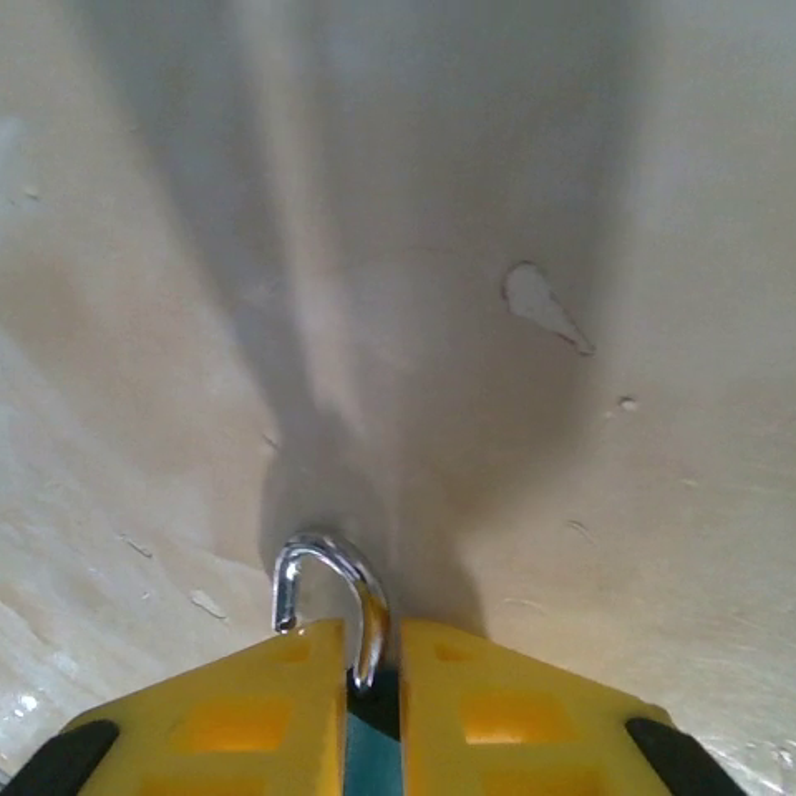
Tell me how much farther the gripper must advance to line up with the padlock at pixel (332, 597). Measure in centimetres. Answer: The fingertips would draw even with the padlock at pixel (332, 597) after a forward move of 0.9 centimetres.
